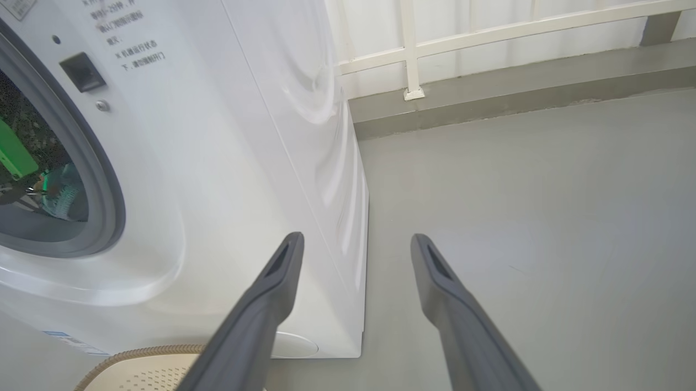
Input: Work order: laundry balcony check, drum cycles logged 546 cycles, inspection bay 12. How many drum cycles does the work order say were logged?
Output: 546 cycles
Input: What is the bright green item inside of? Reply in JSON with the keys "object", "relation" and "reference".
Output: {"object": "bright green item", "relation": "in", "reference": "washing machine"}
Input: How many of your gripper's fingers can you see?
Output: You can see two gripper fingers.
Input: Is the grey seal seen at (106,180) less than 500 mm from the camera? Return JSON.
Output: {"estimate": true}
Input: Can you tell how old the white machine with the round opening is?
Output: No, I can't tell its age from this photo.
